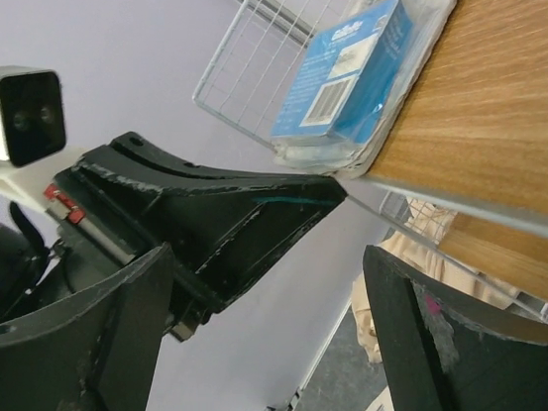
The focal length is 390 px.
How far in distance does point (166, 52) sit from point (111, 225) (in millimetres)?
581

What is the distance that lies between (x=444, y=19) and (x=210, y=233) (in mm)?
142

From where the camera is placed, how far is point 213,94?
0.708 meters

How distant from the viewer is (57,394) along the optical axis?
70 mm

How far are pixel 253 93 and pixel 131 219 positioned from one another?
0.582 meters

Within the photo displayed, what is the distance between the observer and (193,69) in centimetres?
69.3

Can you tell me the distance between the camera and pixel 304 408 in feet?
2.526

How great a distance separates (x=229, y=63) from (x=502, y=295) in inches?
22.49

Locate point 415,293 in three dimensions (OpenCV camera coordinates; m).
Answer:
(0.036, 0.022, 0.098)

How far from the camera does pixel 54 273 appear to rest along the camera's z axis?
21.5cm

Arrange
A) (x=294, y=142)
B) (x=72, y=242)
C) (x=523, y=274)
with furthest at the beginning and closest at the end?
(x=523, y=274)
(x=294, y=142)
(x=72, y=242)

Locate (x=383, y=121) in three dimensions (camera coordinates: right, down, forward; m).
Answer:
(0.045, -0.035, 0.160)

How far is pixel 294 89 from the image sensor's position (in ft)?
0.758

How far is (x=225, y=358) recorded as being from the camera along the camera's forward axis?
82.9 centimetres

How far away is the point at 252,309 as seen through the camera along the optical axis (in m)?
0.823

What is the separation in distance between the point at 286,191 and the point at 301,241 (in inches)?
25.53

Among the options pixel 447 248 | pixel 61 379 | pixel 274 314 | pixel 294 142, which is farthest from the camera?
pixel 274 314

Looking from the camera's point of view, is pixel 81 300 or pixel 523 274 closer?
pixel 81 300

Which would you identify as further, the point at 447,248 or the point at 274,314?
the point at 274,314

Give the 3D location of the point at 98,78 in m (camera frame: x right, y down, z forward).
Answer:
(-0.298, -0.216, 0.651)

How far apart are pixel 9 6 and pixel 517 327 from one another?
769 mm

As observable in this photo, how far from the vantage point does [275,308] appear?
838 millimetres

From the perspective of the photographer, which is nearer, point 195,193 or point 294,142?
point 195,193
